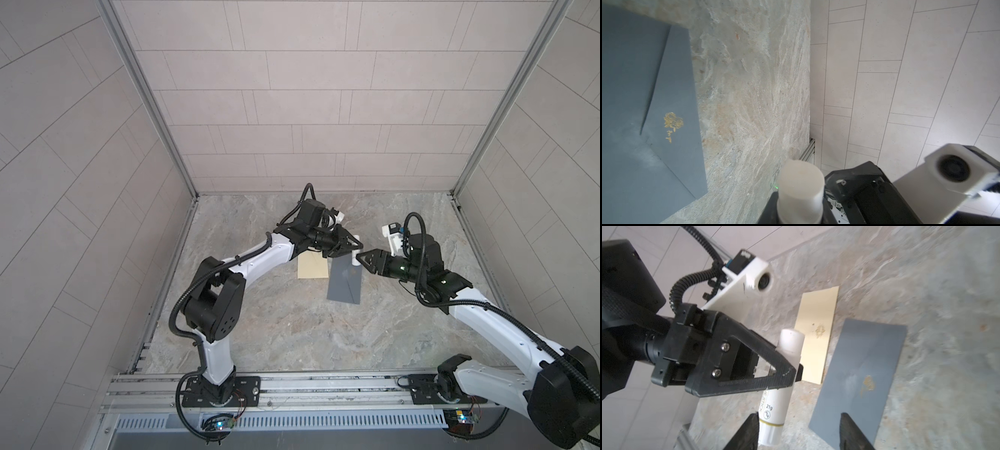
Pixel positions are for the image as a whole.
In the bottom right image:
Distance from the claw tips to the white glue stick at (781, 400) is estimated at 3.4 centimetres.
